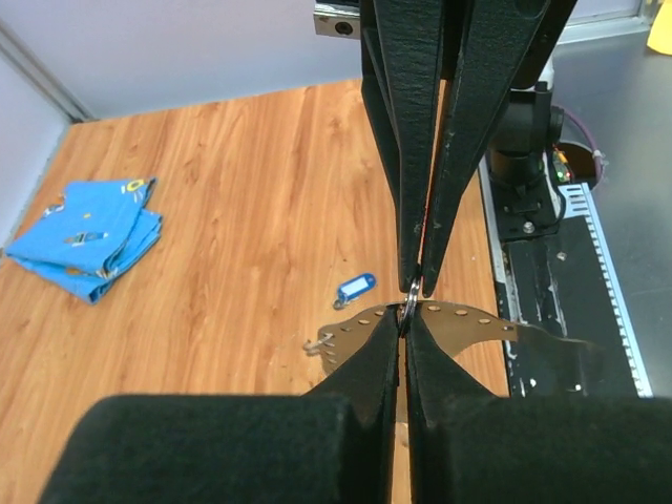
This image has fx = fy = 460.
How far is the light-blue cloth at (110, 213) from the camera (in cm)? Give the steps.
Physical span ~ 19.1 cm
Opposite edges: (48, 279), (145, 178)
Span in the image = sqrt((145 - 48)**2 + (279 - 178)**2) = 140 px
Depth = focal length * physical span / span in the image = 460 * 19.1 / 140 = 62.8 cm
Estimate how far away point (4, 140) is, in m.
0.717
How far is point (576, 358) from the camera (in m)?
0.457
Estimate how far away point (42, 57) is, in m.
0.757
